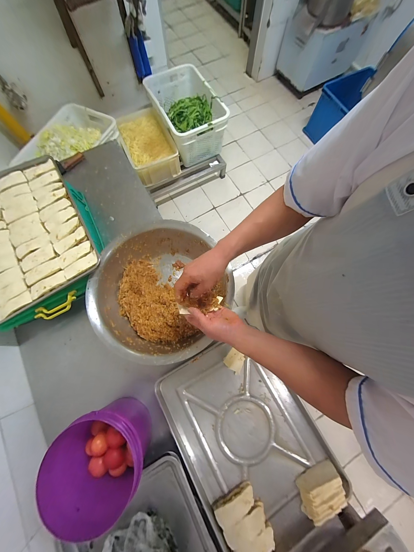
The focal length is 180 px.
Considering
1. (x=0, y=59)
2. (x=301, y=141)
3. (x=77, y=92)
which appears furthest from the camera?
(x=301, y=141)

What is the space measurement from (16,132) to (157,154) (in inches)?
40.33

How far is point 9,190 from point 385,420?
1202mm

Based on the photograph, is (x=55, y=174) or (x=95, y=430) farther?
(x=55, y=174)

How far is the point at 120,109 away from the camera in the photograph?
1616 mm

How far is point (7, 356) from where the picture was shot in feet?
2.01

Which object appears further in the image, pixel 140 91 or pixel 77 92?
pixel 140 91

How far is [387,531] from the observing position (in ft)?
1.63

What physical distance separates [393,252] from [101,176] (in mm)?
1092

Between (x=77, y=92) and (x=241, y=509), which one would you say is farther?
(x=77, y=92)

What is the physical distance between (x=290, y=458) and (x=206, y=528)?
30.0 centimetres

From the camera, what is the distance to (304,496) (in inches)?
20.62

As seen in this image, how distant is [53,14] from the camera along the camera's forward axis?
101.1cm

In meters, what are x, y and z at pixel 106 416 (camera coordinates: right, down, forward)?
(-0.258, 0.360, 0.462)

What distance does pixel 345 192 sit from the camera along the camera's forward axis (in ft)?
0.90

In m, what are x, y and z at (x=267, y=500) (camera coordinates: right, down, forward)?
(0.185, 0.678, 0.546)

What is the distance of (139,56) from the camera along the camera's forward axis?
1377mm

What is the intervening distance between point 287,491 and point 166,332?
607mm

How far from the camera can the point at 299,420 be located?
607 millimetres

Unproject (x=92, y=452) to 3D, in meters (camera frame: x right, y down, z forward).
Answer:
(-0.324, 0.499, 0.510)

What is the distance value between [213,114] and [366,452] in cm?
201.5

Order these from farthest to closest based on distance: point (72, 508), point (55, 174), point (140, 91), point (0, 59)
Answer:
1. point (140, 91)
2. point (0, 59)
3. point (55, 174)
4. point (72, 508)

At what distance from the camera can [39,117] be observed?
1435mm
